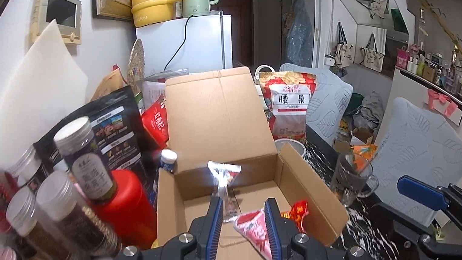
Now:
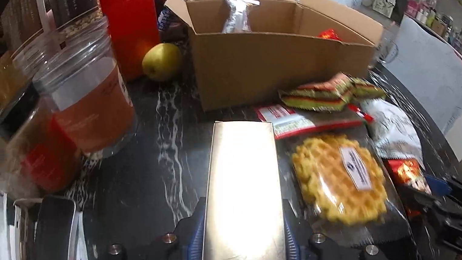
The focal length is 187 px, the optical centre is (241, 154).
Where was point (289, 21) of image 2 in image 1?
[272, 168]
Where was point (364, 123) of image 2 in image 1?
out of view
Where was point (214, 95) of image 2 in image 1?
out of view
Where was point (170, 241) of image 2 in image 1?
on the gripper
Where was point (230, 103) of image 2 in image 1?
out of view
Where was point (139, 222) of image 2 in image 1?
out of view
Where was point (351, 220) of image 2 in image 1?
out of view
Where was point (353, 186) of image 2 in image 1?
out of view
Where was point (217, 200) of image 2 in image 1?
out of view
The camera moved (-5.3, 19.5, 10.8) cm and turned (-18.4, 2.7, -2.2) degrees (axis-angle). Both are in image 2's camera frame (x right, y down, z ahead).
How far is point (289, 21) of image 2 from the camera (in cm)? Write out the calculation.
In image 1: (272, 168)
Lens distortion: too large to triangulate
Depth by eye ~ 33.2 cm
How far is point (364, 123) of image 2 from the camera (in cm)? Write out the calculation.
In image 1: out of view, so can't triangulate
Depth by eye ~ 17.6 cm
